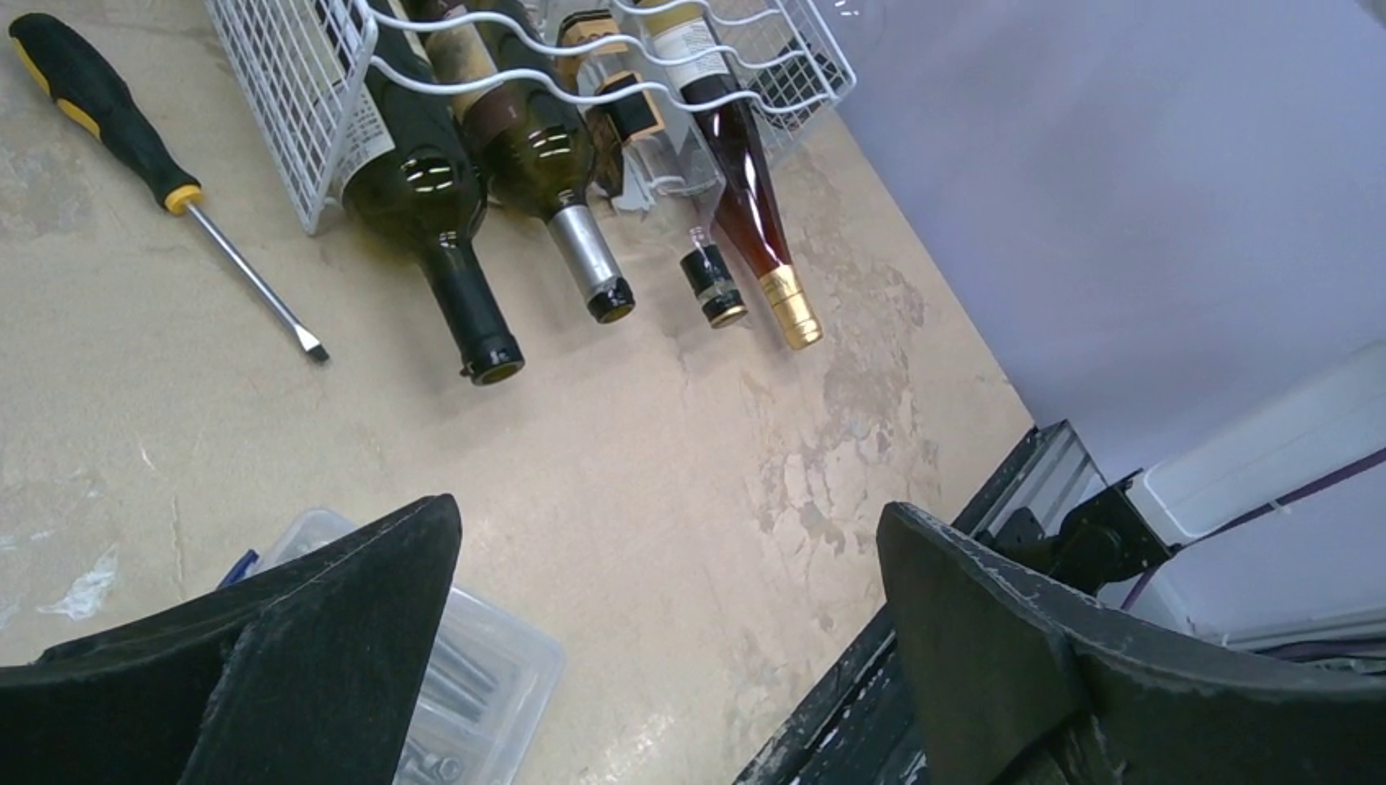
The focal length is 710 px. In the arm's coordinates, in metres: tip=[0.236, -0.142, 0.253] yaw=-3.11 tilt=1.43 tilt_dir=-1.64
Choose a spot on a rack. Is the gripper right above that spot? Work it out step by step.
Rack: pixel (296, 41)
Where the gripper would land: (387, 686)
Offset right in the picture ≈ -0.125 m
Offset up in the picture ≈ 0.272 m
Picture right, in the arm's axes = (cos(yaw), sin(yaw)) = (cos(-3.11), sin(-3.11)) = (-1.000, -0.032)
Picture up, in the arm's axes = (-sin(yaw), cos(yaw)) = (0.032, -1.000)
Move = offset right * picture right + offset up * picture up = -0.125 * (-1.000, -0.032) + 0.272 * (0.032, -1.000) = (0.134, -0.268) m
New position = tip + move = (0.236, -0.142) + (0.134, -0.268) = (0.370, -0.410) m
Distance to move = sqrt(0.134^2 + (-0.268)^2) = 0.300 m
Lined up (within 0.02 m)? 0.300 >= 0.02, so no
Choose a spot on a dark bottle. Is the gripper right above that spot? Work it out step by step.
Dark bottle: pixel (415, 192)
Where the gripper would land: (387, 686)
Offset right in the picture ≈ -0.053 m (measured parallel to the ground, though from here the point appears right of the landing spot)
Offset up in the picture ≈ 0.220 m
Picture right, in the arm's axes = (cos(yaw), sin(yaw)) = (cos(-3.11), sin(-3.11)) = (-1.000, -0.032)
Picture up, in the arm's axes = (-sin(yaw), cos(yaw)) = (0.032, -1.000)
Move = offset right * picture right + offset up * picture up = -0.053 * (-1.000, -0.032) + 0.220 * (0.032, -1.000) = (0.060, -0.218) m
New position = tip + move = (0.236, -0.142) + (0.060, -0.218) = (0.296, -0.360) m
Distance to move = sqrt(0.060^2 + (-0.218)^2) = 0.226 m
Lined up (within 0.02 m)? 0.226 >= 0.02, so no
